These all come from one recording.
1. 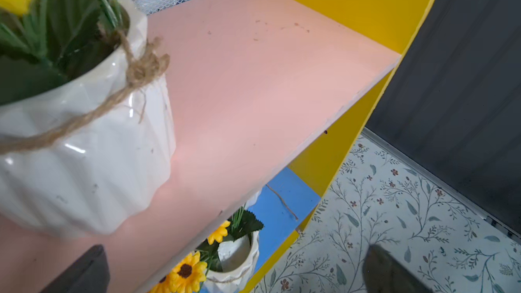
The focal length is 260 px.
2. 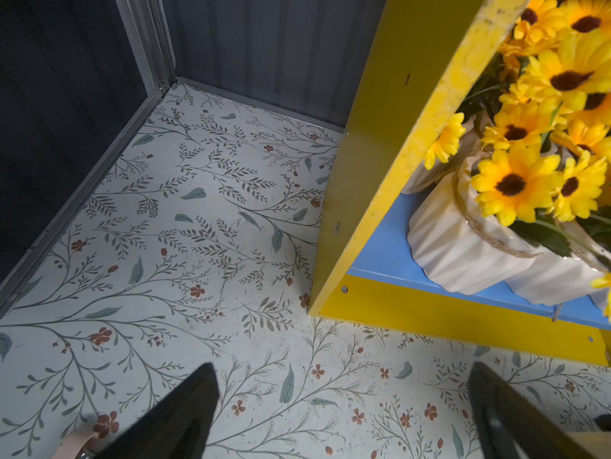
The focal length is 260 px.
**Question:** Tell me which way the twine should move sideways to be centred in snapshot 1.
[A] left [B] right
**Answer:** B

